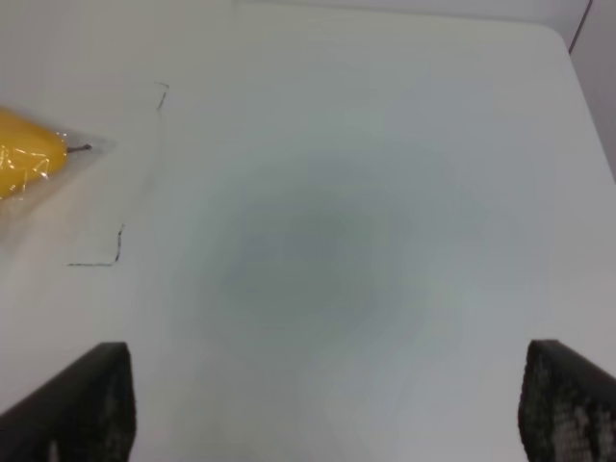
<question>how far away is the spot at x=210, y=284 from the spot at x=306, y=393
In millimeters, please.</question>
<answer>About 114 mm</answer>
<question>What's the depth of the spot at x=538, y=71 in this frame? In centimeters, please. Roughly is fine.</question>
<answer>About 63 cm</answer>
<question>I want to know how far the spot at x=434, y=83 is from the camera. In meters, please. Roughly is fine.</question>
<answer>About 0.61 m</answer>
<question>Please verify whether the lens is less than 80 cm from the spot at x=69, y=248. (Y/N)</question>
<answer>Y</answer>
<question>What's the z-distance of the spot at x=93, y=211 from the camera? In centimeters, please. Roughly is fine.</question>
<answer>About 49 cm</answer>
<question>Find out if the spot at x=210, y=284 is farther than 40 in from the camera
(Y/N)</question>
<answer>N</answer>
